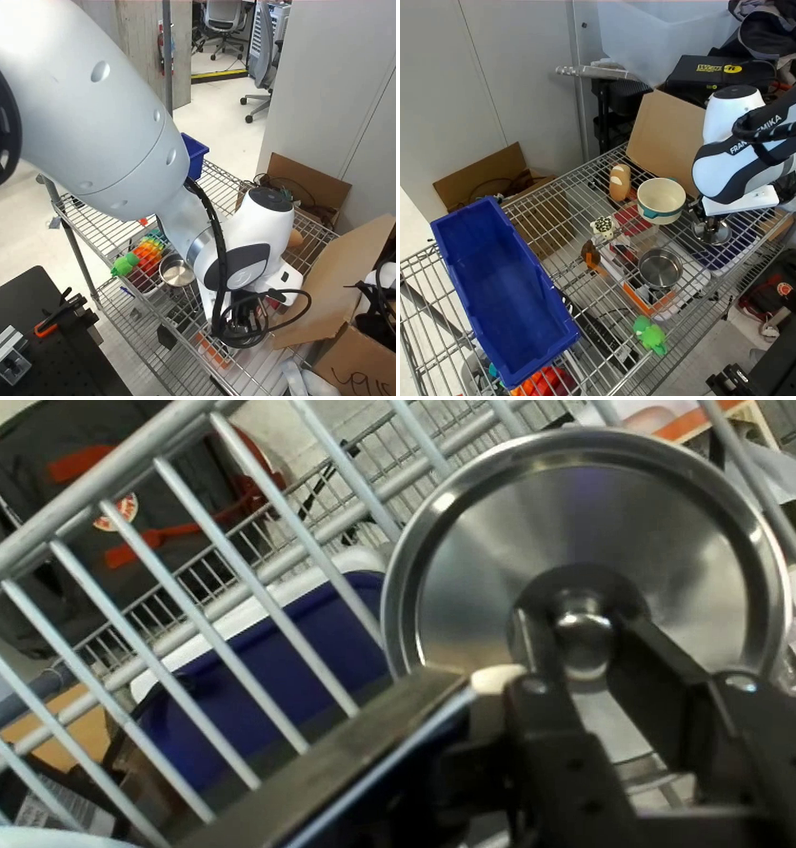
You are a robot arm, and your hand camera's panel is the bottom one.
Q: Say the depth of the spot at pixel <764, 692>. Measure in metres.
A: 0.114
Q: How far does the spot at pixel <519, 463> lie from the point of view of this shot, in metres?
A: 0.182
Q: If you measured straight from the spot at pixel <580, 632> to the spot at pixel <725, 835> with a ruler, what would you get, in metres?
A: 0.083
Q: The spot at pixel <767, 739> or the spot at pixel <135, 409>, farther from camera?
A: spot at pixel <135, 409>
